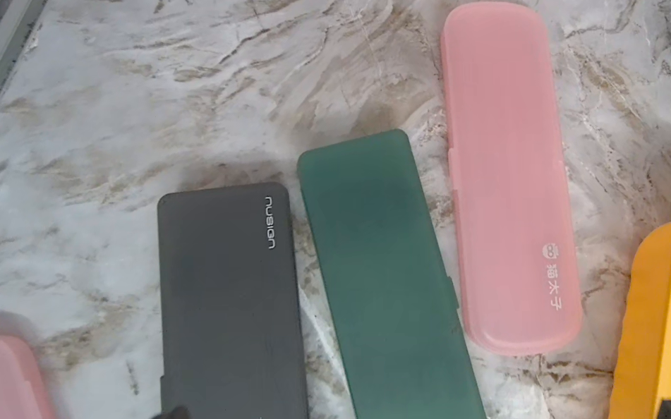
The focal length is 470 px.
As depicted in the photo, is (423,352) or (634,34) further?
(634,34)

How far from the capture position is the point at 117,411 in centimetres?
29.2

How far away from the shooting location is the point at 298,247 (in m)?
0.302

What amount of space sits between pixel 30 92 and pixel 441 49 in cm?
24.9

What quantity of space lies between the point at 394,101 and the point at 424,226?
0.085 meters

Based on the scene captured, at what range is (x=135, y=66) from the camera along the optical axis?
31.4cm

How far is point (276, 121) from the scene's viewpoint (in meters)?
0.311

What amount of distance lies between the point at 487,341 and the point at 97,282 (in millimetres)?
224

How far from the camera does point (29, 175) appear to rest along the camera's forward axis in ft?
1.003

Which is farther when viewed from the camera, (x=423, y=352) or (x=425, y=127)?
(x=425, y=127)

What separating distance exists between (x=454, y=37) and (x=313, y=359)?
20.9cm

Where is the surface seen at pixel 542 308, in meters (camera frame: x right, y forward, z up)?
(0.129, 0.281, -0.058)

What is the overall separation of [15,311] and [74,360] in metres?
0.040

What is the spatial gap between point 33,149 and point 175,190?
0.263 ft

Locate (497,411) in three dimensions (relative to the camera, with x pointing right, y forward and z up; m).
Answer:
(0.102, 0.292, -0.117)

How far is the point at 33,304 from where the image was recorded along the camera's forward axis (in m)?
0.298

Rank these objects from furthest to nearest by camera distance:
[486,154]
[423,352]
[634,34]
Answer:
[634,34]
[486,154]
[423,352]

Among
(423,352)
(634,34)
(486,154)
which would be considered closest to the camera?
(423,352)

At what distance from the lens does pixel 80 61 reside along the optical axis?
314 mm

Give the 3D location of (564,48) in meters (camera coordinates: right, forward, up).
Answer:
(0.170, 0.318, 0.111)

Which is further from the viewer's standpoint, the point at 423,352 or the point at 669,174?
the point at 669,174

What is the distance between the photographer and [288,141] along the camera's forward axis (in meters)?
0.309

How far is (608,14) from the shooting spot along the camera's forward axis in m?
0.321
